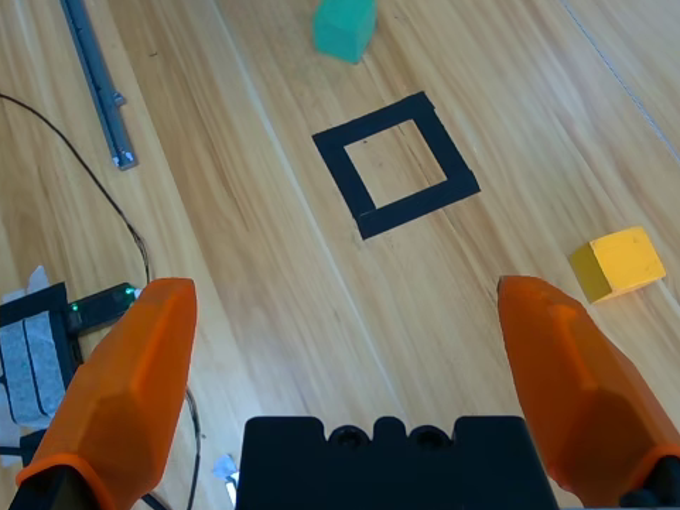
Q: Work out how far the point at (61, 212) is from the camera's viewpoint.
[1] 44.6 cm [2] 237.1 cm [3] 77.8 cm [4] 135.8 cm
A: 1
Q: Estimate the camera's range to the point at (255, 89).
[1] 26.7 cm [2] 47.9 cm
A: 2
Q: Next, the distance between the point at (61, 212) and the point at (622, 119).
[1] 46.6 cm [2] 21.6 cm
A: 1
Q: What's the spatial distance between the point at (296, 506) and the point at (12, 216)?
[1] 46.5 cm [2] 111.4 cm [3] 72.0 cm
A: 1
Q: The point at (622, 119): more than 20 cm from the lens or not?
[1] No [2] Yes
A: 2
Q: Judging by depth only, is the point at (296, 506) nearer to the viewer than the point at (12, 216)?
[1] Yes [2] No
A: 1
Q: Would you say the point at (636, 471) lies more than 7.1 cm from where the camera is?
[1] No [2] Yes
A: 2
